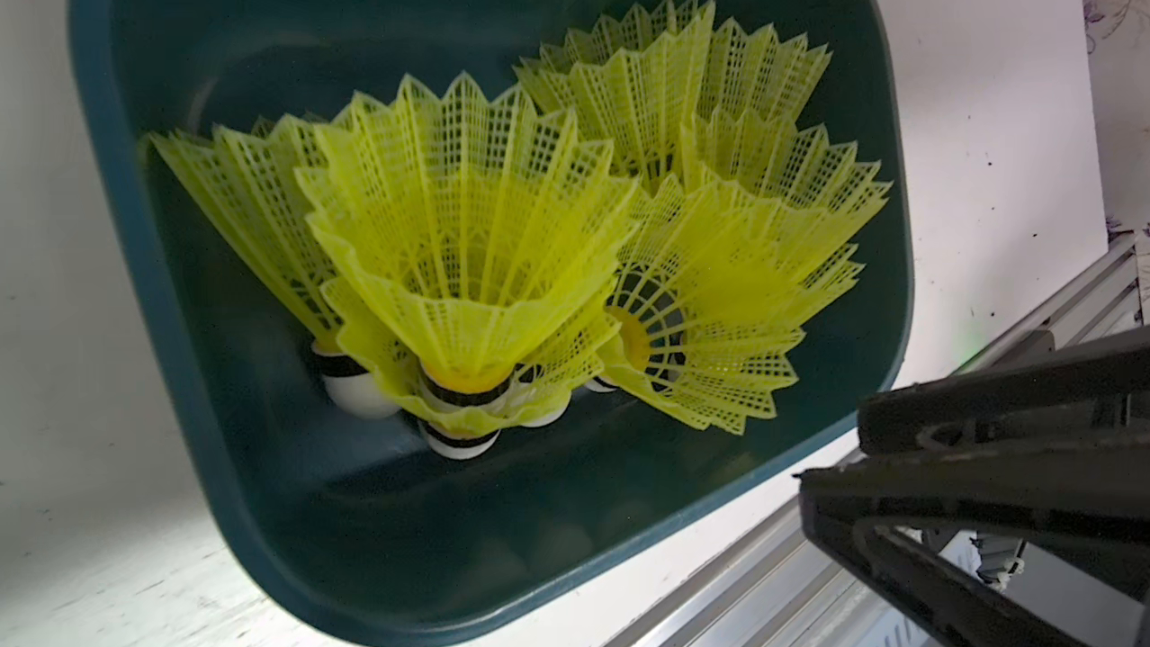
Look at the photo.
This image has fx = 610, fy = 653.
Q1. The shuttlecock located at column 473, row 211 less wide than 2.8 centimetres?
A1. No

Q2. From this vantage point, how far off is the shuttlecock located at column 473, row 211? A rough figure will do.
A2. Estimated at 15 centimetres.

